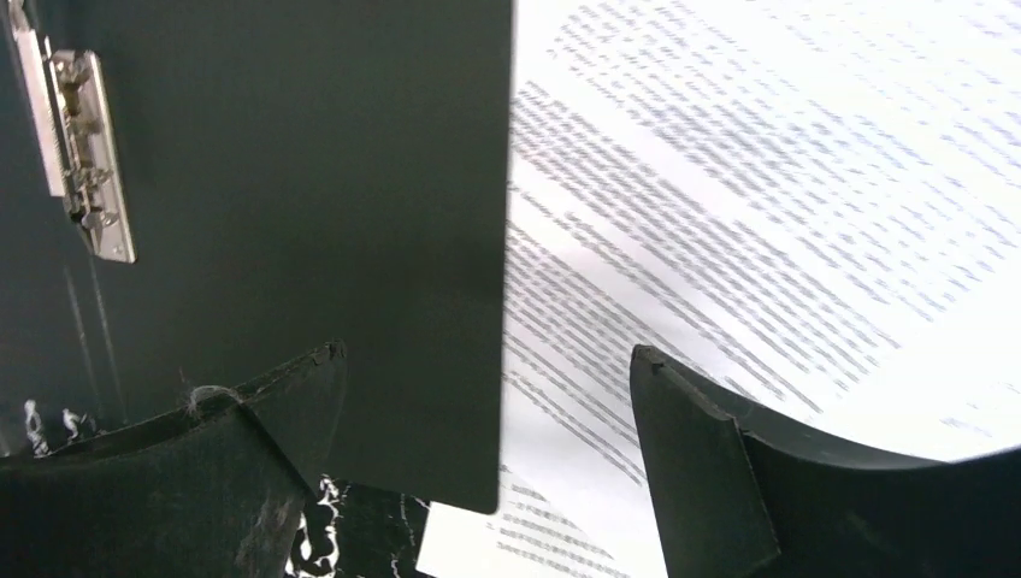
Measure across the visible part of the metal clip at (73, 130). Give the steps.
True size ≈ 3.6 cm
Edge pixels: (37, 138), (111, 122)
Size in the image = sqrt((111 - 37)^2 + (138 - 122)^2) = 76 px
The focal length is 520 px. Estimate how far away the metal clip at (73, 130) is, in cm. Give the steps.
Distance = focal length * true size / size in the image = 520 * 3.6 / 76 = 24.6 cm
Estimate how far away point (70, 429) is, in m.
0.328
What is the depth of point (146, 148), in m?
0.243
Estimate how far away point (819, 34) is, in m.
0.157
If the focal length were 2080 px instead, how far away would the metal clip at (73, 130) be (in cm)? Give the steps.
Distance = focal length * true size / size in the image = 2080 * 3.6 / 76 = 98.5 cm
